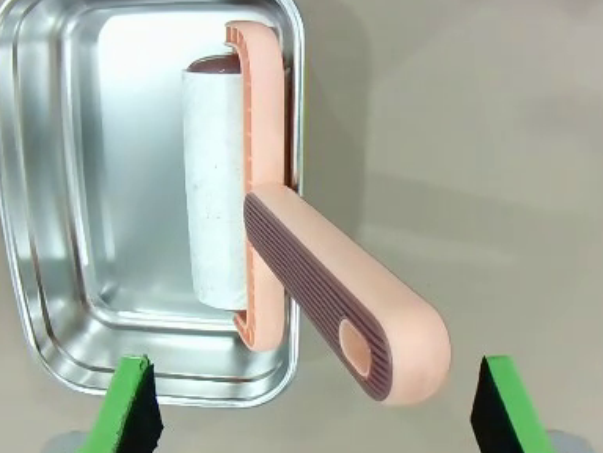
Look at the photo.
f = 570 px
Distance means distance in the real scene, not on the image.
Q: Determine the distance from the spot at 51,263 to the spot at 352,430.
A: roughly 19.1 cm
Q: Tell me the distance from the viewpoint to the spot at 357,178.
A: roughly 26.5 cm
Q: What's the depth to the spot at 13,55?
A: roughly 20.6 cm
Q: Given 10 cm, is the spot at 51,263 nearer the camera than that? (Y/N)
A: N
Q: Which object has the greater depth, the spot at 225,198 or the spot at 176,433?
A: the spot at 176,433
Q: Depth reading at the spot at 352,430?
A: roughly 31.6 cm
